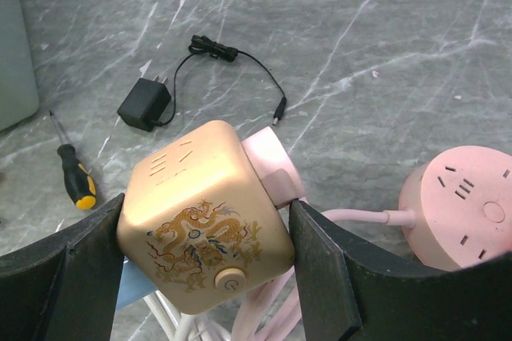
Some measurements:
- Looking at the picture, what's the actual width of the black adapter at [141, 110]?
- The black adapter at [141, 110] measures 4.1 centimetres across.
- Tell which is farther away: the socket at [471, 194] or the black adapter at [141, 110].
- Of the socket at [471, 194] and the black adapter at [141, 110], the more remote from the camera is the black adapter.
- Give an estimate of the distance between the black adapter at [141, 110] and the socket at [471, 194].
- The black adapter at [141, 110] and the socket at [471, 194] are 28.7 centimetres apart.
